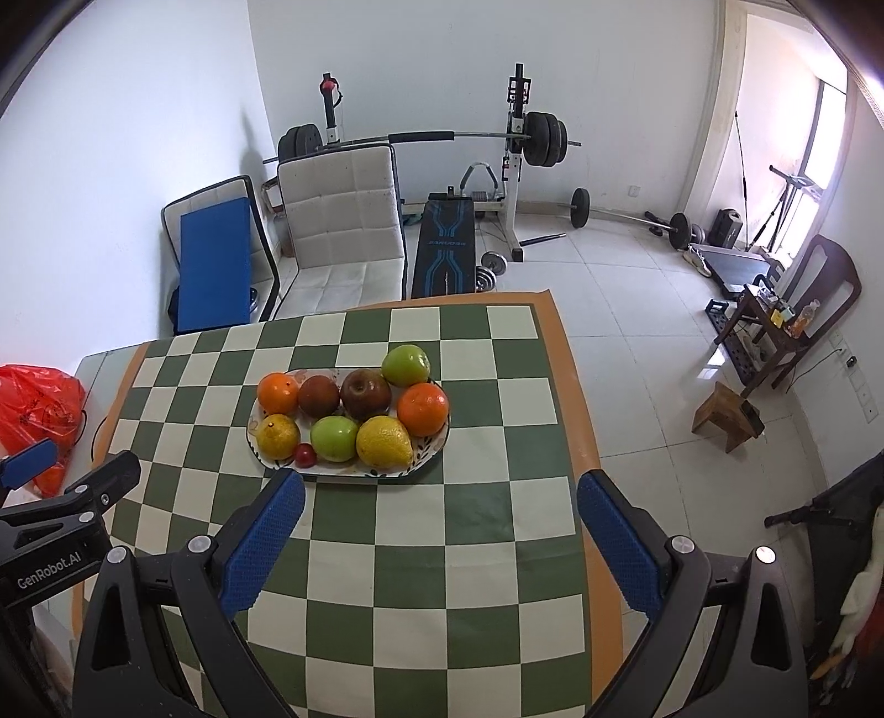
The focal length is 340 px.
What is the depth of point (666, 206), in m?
2.040
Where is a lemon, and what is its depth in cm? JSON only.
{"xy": [382, 439], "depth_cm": 35.6}
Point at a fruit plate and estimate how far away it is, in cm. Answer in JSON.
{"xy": [428, 447], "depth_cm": 40.2}
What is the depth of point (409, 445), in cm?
37.4
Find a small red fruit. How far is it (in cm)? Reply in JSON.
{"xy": [305, 457], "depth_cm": 37.9}
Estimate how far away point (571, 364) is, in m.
0.486
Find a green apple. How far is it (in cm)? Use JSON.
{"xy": [406, 365], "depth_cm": 41.3}
